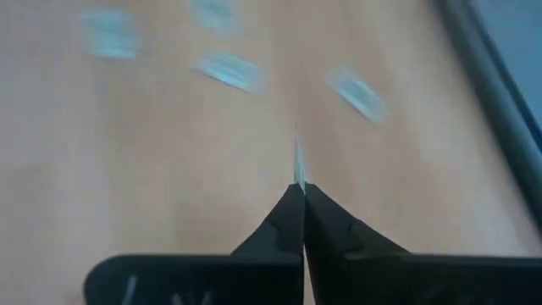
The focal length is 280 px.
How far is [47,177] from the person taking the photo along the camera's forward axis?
250 mm

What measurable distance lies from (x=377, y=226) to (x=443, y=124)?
15.4 centimetres

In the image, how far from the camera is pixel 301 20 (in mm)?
338

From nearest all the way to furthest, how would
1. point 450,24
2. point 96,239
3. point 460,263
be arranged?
point 460,263, point 96,239, point 450,24

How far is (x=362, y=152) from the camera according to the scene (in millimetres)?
304

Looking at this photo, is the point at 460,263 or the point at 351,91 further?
the point at 351,91

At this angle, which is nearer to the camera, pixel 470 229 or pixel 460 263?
pixel 460 263

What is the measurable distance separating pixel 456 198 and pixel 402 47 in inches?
7.66

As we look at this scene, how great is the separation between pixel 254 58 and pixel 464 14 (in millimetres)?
293

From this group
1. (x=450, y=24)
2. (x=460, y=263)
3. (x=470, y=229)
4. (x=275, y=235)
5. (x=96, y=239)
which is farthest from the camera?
(x=450, y=24)

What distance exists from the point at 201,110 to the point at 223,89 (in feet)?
0.109

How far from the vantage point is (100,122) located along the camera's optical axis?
0.886 feet

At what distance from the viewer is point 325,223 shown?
0.230 feet

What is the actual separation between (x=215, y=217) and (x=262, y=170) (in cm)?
6.5

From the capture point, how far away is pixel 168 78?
11.52 inches

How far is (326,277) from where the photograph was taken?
0.069m

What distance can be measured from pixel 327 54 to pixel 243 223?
0.218 m

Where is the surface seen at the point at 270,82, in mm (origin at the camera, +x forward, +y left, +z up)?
(309, -2, 78)

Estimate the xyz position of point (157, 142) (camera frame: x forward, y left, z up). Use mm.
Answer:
(273, 110, 9)

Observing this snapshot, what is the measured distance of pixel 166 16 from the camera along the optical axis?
312 mm

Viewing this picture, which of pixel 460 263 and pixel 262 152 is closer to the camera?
pixel 460 263

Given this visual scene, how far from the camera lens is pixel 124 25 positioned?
30.0 cm

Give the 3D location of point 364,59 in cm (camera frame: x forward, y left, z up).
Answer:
(33.6, -11.8, 11.3)
